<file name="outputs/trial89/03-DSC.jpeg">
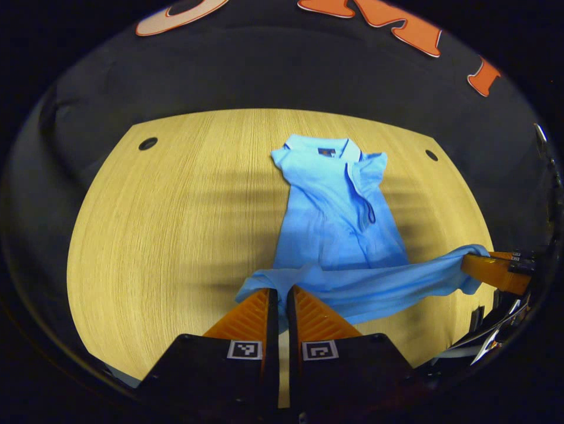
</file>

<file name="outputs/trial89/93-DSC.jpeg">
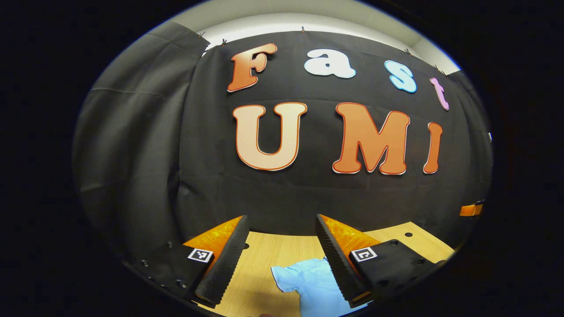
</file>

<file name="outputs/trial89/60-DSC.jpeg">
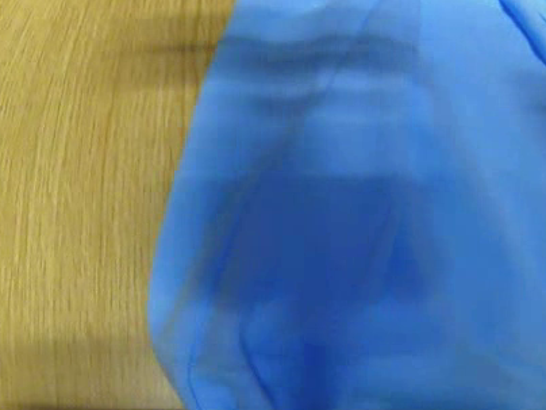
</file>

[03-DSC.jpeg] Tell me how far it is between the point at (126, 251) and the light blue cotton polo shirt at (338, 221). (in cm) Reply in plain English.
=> The vector from the point at (126, 251) to the light blue cotton polo shirt at (338, 221) has a length of 38.2cm.
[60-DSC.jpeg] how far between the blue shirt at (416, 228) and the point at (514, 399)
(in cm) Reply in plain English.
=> The distance from the blue shirt at (416, 228) to the point at (514, 399) is 8.7cm.
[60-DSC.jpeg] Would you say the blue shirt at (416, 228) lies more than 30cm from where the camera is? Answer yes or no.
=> No.
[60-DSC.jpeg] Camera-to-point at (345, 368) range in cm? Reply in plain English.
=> The z-distance from the camera to the point at (345, 368) is 13.5cm.
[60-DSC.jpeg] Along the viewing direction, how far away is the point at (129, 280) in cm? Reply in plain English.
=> In camera coordinates, the point at (129, 280) has a depth of 14.8cm.
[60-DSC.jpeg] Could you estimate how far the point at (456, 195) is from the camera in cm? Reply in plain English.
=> In camera coordinates, the point at (456, 195) has a depth of 16.6cm.
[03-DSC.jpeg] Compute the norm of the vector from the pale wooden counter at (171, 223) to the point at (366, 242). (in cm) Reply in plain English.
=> As the crow flies, the pale wooden counter at (171, 223) to the point at (366, 242) is 32.8cm.
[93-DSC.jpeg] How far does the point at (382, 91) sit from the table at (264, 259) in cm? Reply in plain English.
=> The Euclidean distance from the table at (264, 259) to the point at (382, 91) measures 98.9cm.
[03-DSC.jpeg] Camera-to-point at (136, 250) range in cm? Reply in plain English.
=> Relative to the camera, the point at (136, 250) sits at a depth of 24.8cm.
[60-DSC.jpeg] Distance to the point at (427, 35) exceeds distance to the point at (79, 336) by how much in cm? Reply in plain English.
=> Along the optical axis, the point at (427, 35) is offset behind the point at (79, 336) by 6.0cm.
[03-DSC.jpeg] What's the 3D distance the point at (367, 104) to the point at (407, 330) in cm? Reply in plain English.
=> distance from the point at (367, 104) to the point at (407, 330) is roughly 64.1cm
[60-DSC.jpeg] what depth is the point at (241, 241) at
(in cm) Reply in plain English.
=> Seen from the camera, the point at (241, 241) lies at a depth of 15.0cm.
